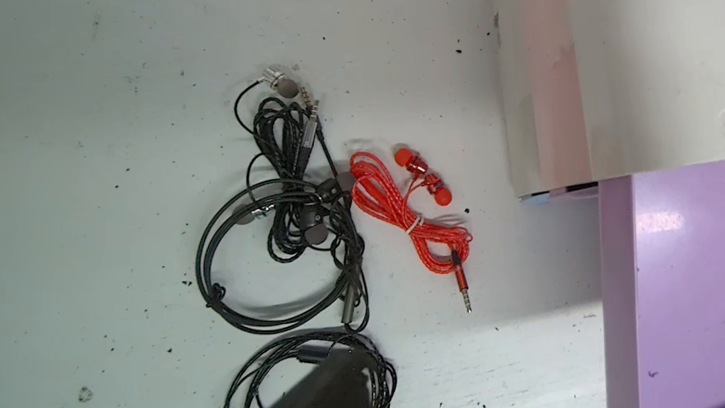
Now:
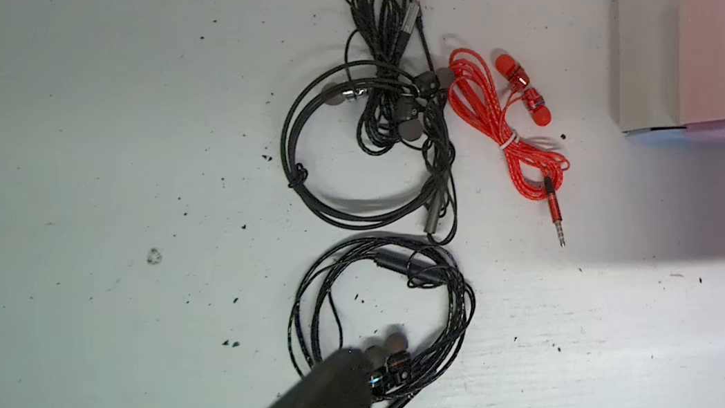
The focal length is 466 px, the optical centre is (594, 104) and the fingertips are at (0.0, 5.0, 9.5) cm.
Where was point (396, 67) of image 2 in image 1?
[300, 180]
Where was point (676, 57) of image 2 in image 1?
[539, 133]
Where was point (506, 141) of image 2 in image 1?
[410, 226]
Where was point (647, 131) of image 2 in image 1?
[531, 196]
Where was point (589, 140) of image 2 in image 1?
[491, 209]
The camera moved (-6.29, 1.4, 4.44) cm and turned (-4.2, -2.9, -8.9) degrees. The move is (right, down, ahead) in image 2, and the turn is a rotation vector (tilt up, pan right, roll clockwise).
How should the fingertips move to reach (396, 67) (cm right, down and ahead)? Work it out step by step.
Same point in image 1: (300, 180)
Lens distortion: small
With the camera's turn undone = (300, 180) rotated by (4.2, 2.9, 8.9) degrees = (328, 101)
Disparity in x = 328 - 396 = -68 px
Pixels from centre = 328 - 594 = -266 px
Depth = (focal length * move right - pixels from centre * move ahead) / disparity = (466 * (-6.29) - (-266) * 4.44) / (-68) = (-2931.14 - (-1181.04)) / (-68) = -1750.1 / (-68) = 25.7 cm
Right of the camera = (x - centre x) * depth / focal length = (396 - 594) * 25.7 / 466 = -10.9 cm
Down from the camera = (y - centre y) * depth / focal length = (67 - 104) * 25.7 / 466 = -2.0 cm
Offset = (right, down, depth) - fingertips = (-10.9, -2.0, 25.7) - (0.0, 5.0, 9.5) = (-10.9, -7.0, 16.2) cm
Between the fingers? no
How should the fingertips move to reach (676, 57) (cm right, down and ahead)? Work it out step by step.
Same point in image 1: (539, 133)
Lens distortion: small
With the camera's turn undone = (539, 133) rotated by (4.2, 2.9, 8.9) degrees = (562, 92)
Disparity in x = 562 - 676 = -114 px
Pixels from centre = 562 - 594 = -32 px
Depth = (focal length * move right - pixels from centre * move ahead) / disparity = (466 * (-6.29) - (-32) * 4.44) / (-114) = (-2931.14 - (-142.08)) / (-114) = -2789.06 / (-114) = 24.5 cm
Right of the camera: about 4.4 cm
Down from the camera: about -2.3 cm
Offset = (right, down, depth) - fingertips = (4.4, -2.3, 24.5) - (0.0, 5.0, 9.5) = (4.4, -7.3, 15.0) cm
Between the fingers? no
